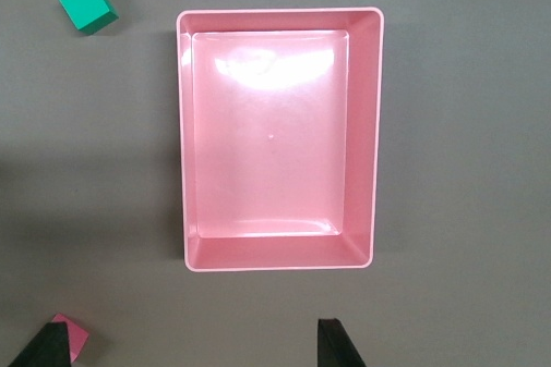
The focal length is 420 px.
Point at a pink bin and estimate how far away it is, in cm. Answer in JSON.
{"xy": [374, 138], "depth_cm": 51.4}
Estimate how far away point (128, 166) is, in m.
0.618
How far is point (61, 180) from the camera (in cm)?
62.2
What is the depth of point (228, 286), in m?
0.655
